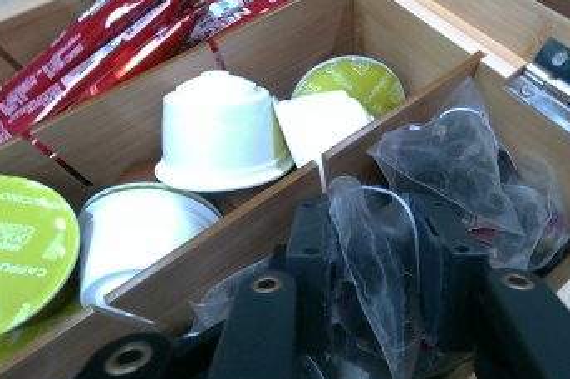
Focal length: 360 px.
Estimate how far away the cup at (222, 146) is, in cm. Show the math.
Real span ≈ 4.2 cm
Edges: (217, 72), (226, 190)
Span in pixels = √((226 - 217)² + (190 - 72)²) = 118 px
Depth = focal length × real span / span in pixels = 360 × 4.2 / 118 = 12.8 cm
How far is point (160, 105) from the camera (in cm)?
13.8
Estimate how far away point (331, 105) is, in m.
0.134
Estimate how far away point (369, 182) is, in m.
0.126
